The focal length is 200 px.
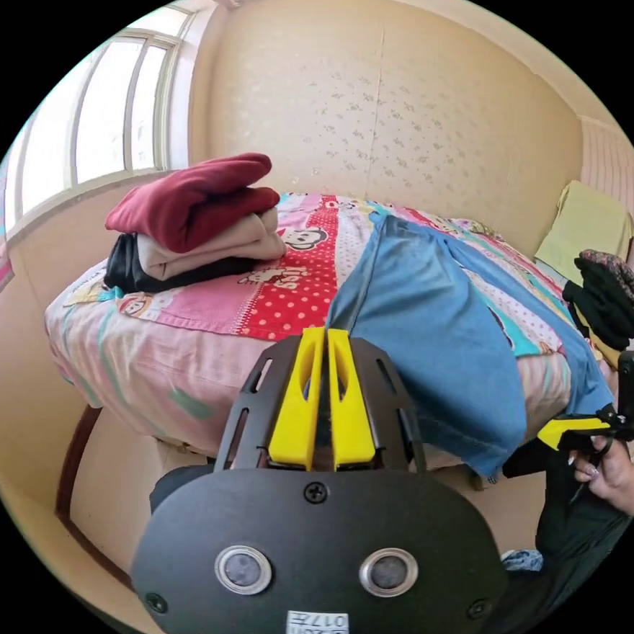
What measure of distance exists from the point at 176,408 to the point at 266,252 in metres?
0.374

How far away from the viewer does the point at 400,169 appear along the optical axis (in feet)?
5.278

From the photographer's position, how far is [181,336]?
0.849 feet

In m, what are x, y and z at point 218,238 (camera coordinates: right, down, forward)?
(-0.189, -0.153, 0.352)

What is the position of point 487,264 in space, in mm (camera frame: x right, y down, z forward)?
(754, -255, 697)

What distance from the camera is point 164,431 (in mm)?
356

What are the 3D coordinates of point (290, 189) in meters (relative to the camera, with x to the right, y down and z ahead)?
(-0.275, -1.297, 1.840)

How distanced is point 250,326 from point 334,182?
2.026m

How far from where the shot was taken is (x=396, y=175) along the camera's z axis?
5.412 ft

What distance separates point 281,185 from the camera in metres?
1.813

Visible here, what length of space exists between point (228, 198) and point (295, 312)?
0.852 feet

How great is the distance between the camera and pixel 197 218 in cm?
28.9

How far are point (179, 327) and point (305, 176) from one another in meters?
2.043

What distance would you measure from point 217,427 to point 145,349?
0.174 metres

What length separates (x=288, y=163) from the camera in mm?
1678

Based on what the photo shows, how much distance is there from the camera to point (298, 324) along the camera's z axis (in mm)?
283

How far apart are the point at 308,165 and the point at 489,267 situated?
71.34 inches

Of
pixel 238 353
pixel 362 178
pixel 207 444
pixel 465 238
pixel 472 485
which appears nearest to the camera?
pixel 238 353

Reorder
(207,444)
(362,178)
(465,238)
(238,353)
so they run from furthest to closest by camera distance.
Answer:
(362,178) → (465,238) → (207,444) → (238,353)

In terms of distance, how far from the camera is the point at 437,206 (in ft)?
5.690

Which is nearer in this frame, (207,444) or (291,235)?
(207,444)

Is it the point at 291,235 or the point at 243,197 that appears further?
the point at 291,235

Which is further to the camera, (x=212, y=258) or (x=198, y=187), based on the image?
(x=212, y=258)
